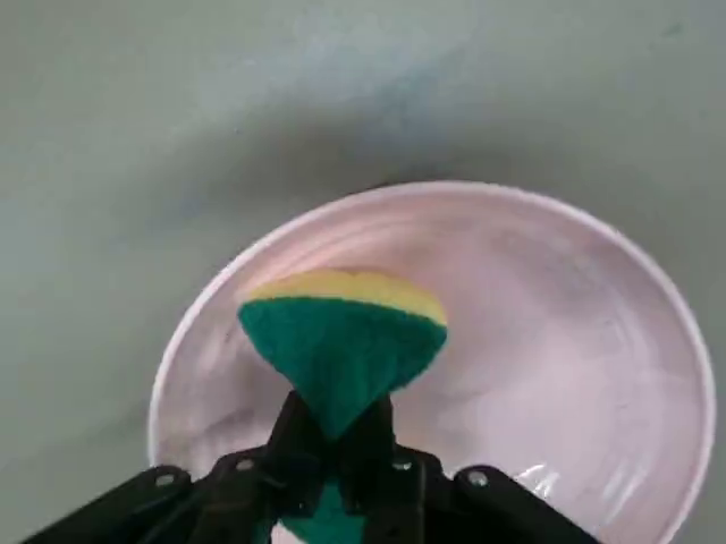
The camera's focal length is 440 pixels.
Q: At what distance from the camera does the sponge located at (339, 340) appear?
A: Around 13.8 cm
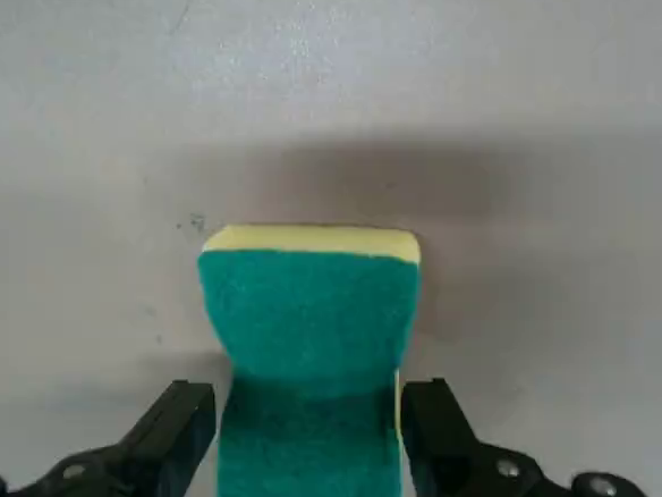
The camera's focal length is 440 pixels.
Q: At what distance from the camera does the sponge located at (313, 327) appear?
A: Around 14.0 cm
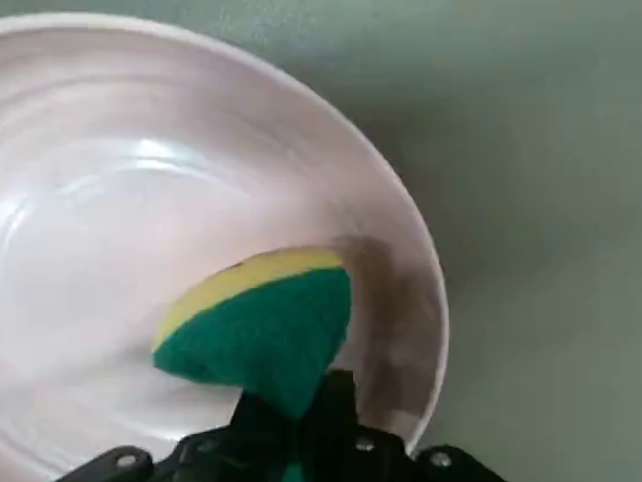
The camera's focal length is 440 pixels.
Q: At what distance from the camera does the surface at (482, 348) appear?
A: Around 16.9 cm
